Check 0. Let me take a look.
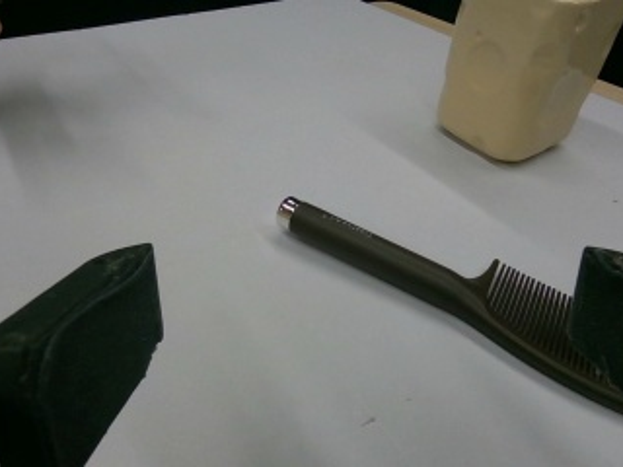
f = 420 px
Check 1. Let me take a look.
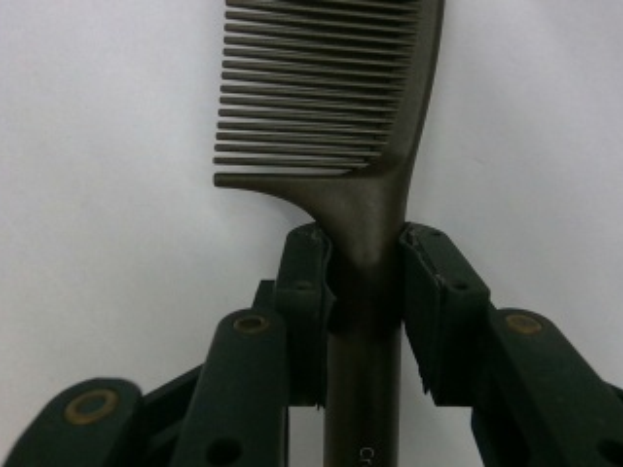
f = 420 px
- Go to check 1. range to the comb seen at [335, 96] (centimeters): 8.5
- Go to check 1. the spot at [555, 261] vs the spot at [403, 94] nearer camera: spot at [403, 94]
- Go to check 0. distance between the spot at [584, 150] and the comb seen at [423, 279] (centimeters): 21.0
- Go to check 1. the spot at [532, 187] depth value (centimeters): 11.3
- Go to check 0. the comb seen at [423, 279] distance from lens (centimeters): 20.4
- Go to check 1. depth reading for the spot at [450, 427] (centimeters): 12.1
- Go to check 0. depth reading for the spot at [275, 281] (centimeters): 22.1
